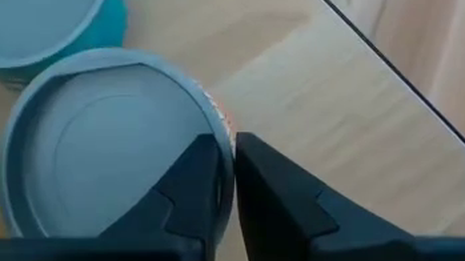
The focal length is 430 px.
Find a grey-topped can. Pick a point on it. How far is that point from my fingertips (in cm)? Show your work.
Where the fingertips would meet: pixel (225, 153), depth ≈ 11.0 cm
Grey-topped can: pixel (111, 113), depth ≈ 11.6 cm
Forward = object depth - fingertip depth = 11.6 - 11.0 = 0.6 cm
Right of the fingertips ≈ -3.0 cm
Down from the fingertips ≈ -0.9 cm
Straight-line distance = √(forward² + right² + down²) = √(0.6² + (-3.0)² + (-0.9)²) = 3.2 cm
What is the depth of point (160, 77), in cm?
11.4
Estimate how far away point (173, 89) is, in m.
0.114
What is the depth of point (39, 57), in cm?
13.7
